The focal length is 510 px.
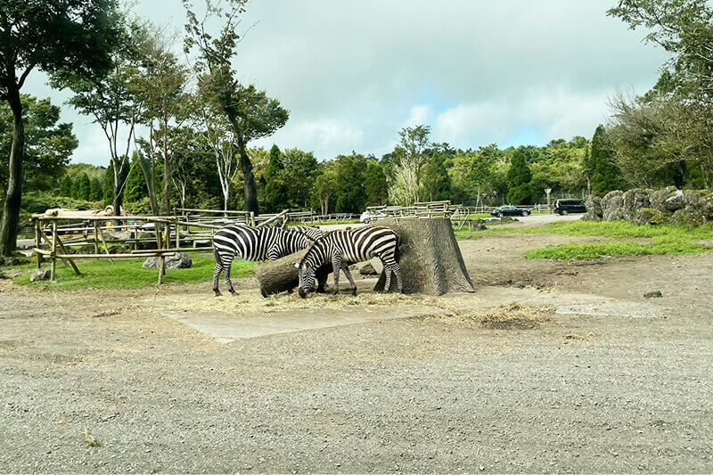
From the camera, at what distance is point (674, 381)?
3.95 meters

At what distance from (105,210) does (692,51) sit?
27246 mm

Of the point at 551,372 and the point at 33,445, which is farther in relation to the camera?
the point at 551,372

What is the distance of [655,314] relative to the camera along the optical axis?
6.85 meters

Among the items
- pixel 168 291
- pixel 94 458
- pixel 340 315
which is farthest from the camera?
pixel 168 291

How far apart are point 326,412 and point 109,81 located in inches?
1303

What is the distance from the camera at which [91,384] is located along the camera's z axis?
419 centimetres

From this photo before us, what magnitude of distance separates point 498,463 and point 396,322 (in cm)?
396

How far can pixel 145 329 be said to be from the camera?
21.7ft

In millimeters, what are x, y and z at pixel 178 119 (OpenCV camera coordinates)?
(-10984, -7268, 31344)

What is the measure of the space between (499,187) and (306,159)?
86.2ft

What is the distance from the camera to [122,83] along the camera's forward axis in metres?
31.0

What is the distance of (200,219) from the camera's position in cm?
2406

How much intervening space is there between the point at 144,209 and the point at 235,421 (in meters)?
39.0

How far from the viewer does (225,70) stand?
3002cm

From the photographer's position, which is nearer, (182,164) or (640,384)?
(640,384)

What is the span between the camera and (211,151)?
146ft

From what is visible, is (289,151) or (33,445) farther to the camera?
(289,151)

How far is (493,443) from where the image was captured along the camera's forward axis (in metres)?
2.99

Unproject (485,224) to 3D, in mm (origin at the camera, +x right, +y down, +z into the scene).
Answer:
(8813, -915, 34719)

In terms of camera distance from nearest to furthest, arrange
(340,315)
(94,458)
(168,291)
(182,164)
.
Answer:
(94,458) < (340,315) < (168,291) < (182,164)

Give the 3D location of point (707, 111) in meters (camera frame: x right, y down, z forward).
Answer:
(18.81, -6.74, 27.22)

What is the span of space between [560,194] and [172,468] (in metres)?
70.2
